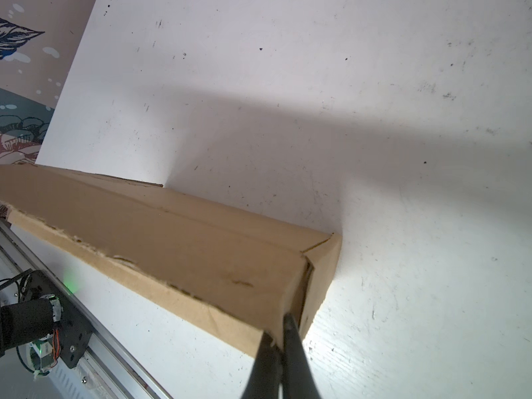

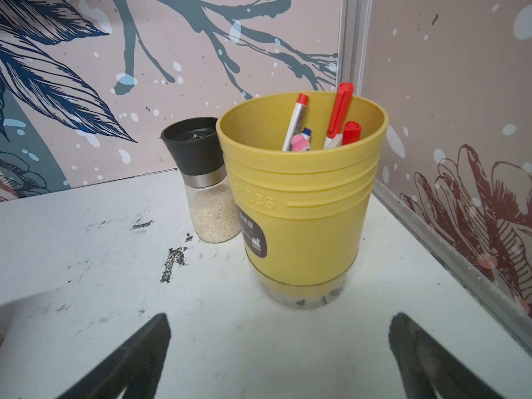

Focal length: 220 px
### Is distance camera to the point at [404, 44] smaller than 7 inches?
no

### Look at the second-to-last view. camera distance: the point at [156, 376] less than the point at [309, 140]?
no

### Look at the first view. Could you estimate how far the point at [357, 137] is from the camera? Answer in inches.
10.2

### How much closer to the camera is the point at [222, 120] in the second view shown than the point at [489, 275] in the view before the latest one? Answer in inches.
1.4

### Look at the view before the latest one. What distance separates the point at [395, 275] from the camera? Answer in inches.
9.0

